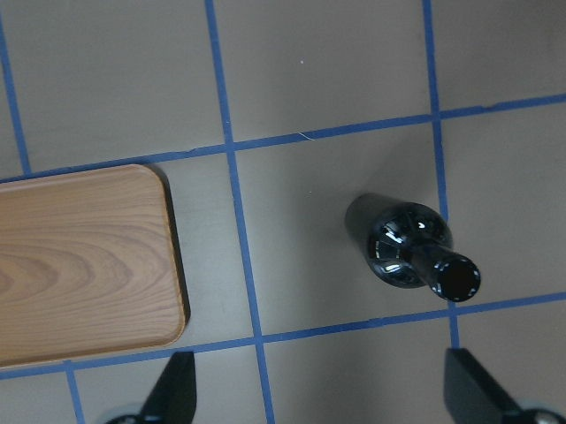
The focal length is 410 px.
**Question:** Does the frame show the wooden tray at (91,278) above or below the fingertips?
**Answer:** above

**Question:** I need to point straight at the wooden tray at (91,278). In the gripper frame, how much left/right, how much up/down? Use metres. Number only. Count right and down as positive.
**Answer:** (-0.249, 0.058)

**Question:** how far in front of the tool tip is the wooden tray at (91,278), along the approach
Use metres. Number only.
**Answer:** 0.334

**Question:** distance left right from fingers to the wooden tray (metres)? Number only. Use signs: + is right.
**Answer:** -0.249

